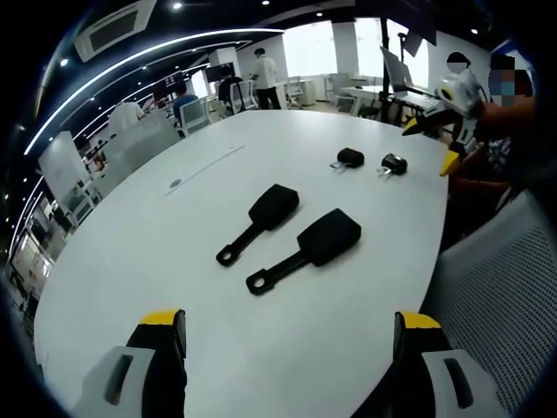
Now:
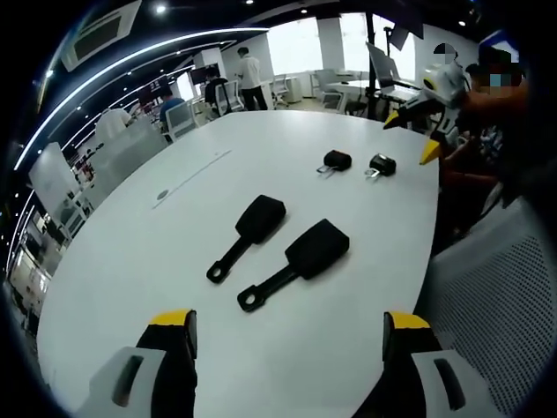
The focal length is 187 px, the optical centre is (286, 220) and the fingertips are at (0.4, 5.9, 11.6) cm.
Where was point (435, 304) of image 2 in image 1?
[442, 299]
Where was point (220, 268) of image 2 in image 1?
[231, 252]
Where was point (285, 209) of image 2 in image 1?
[298, 199]
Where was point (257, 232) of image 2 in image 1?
[270, 219]
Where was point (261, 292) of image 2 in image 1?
[271, 276]
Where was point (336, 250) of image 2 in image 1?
[347, 238]
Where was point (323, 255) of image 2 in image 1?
[335, 243]
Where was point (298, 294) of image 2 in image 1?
[308, 279]
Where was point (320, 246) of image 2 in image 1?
[332, 234]
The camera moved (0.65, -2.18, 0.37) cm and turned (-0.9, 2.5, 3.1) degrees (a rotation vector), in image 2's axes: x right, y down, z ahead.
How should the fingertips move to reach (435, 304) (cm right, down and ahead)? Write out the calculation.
Same point in image 1: (442, 299)
Lens distortion: too large to triangulate
Estimated depth ≈ 15.6 cm
Right of the camera ≈ 18.2 cm
Down from the camera ≈ 10.3 cm
Offset = (right, down, depth) − fingertips = (18.2, 10.3, 15.6) − (0.4, 5.9, 11.6) = (17.8, 4.4, 4.0) cm
Between the fingers? no
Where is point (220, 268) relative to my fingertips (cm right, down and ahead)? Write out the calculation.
Same point in image 1: (231, 252)
Lens distortion: too large to triangulate
Estimated depth ≈ 24.5 cm
Right of the camera ≈ -9.2 cm
Down from the camera ≈ 6.8 cm
Offset = (right, down, depth) − fingertips = (-9.2, 6.8, 24.5) − (0.4, 5.9, 11.6) = (-9.6, 0.9, 12.9) cm
Between the fingers? no
